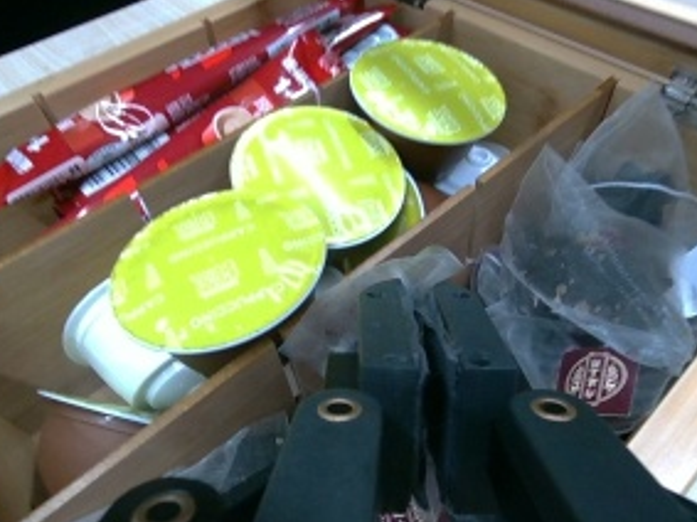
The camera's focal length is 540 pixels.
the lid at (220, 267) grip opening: 2 inches
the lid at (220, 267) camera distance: 5 inches
